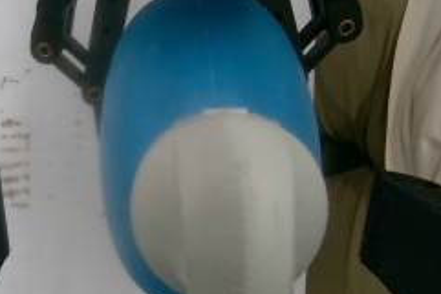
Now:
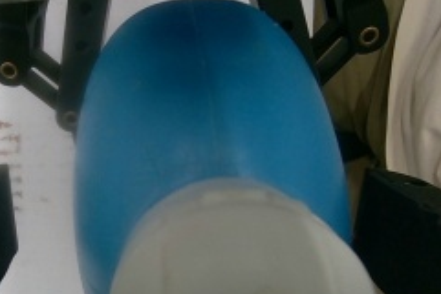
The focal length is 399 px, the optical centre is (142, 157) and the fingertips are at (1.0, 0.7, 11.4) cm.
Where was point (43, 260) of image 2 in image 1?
[46, 256]
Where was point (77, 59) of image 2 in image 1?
[102, 41]
